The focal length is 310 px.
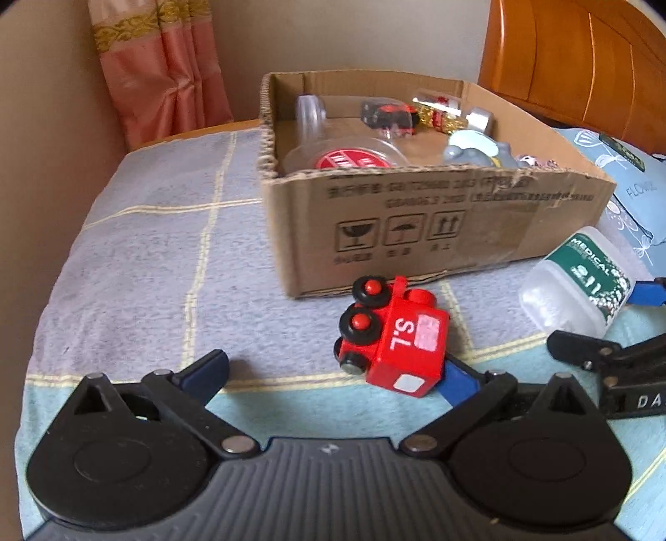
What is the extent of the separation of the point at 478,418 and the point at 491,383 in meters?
0.021

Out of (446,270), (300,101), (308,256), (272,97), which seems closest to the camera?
(308,256)

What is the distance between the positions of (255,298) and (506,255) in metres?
0.163

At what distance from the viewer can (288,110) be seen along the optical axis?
307mm

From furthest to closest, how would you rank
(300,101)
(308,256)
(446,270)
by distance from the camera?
(300,101), (446,270), (308,256)

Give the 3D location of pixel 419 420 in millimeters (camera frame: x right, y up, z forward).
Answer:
(43, -67, 133)

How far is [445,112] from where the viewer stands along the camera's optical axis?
0.288 m

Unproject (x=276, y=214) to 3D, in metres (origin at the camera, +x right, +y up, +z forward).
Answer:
(-0.022, 0.027, 0.126)

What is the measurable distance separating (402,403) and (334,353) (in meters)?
0.042

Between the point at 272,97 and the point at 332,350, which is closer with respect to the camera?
the point at 332,350

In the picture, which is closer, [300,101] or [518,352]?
[518,352]

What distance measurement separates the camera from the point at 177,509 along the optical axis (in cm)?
3.8

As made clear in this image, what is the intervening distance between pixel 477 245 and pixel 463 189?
47mm

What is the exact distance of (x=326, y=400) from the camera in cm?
14.0

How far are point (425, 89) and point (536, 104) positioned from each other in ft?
1.940

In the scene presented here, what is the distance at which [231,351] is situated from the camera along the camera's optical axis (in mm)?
156

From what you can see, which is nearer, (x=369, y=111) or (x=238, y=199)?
(x=238, y=199)

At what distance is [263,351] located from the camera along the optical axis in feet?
0.513

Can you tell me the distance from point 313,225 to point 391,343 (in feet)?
0.200

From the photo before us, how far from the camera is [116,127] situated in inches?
19.62

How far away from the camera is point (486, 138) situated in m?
0.240

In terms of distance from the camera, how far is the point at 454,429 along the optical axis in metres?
0.064

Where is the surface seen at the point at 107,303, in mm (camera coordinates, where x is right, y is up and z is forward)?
(-147, -16, 166)
